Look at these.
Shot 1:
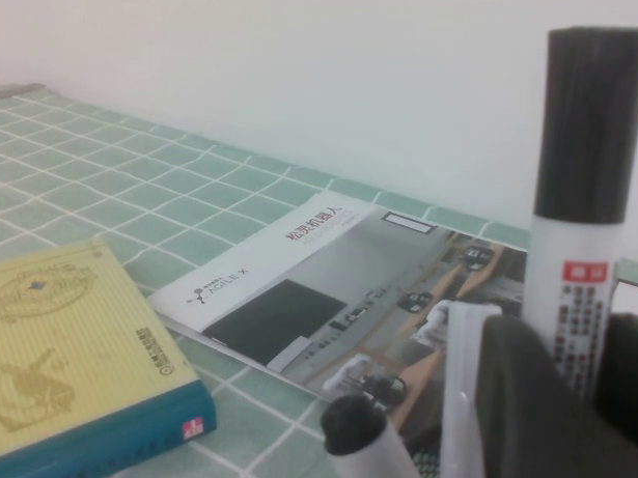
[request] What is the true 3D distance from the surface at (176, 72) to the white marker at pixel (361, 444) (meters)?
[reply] 0.565m
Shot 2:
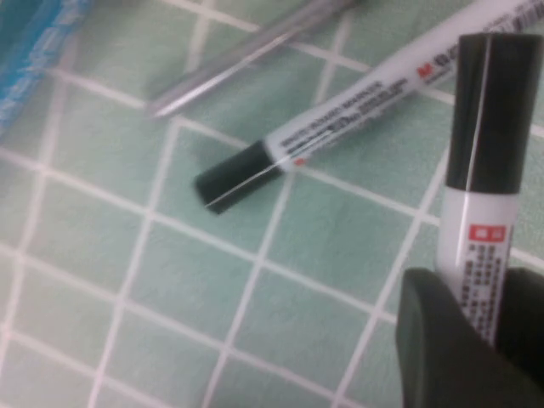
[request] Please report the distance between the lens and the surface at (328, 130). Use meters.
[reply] 0.174m
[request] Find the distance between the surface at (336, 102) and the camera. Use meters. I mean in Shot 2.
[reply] 0.173m
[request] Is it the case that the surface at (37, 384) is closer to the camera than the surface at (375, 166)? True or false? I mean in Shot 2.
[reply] false
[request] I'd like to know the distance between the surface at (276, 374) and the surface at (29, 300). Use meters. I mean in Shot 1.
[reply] 0.150m
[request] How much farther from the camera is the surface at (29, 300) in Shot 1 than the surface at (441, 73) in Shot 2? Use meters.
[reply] 0.194m
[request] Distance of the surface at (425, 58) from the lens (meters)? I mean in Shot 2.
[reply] 0.164m
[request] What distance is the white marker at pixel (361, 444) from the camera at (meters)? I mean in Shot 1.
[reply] 0.134m
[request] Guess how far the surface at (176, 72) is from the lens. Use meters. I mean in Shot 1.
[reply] 0.635m
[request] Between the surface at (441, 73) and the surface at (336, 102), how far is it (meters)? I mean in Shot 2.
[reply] 0.034m
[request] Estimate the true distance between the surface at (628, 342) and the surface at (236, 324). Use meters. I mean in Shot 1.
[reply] 0.296m
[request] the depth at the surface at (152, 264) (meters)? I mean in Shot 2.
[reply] 0.216m
